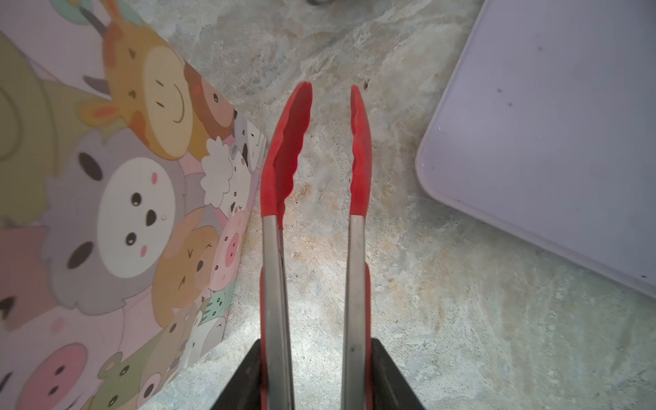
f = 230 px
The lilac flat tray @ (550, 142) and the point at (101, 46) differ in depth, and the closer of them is the point at (101, 46).
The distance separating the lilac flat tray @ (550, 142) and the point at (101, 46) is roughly 300 millimeters.
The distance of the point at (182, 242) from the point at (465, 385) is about 250 millimeters.
